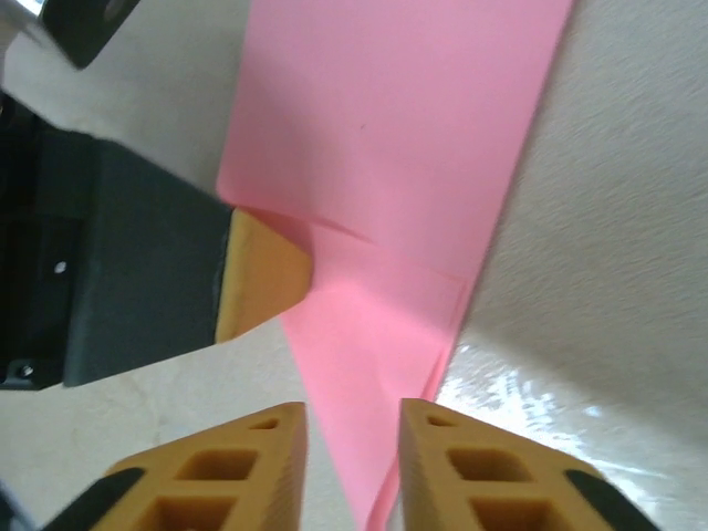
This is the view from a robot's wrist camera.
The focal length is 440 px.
the spot at (489, 415) distance from viewpoint: 12 cm
which farther the spot at (268, 148) vs the spot at (512, 51): the spot at (268, 148)
the spot at (668, 418) distance from lens: 10 cm
depth order the spot at (181, 19) vs the spot at (648, 410) - farther: the spot at (181, 19)
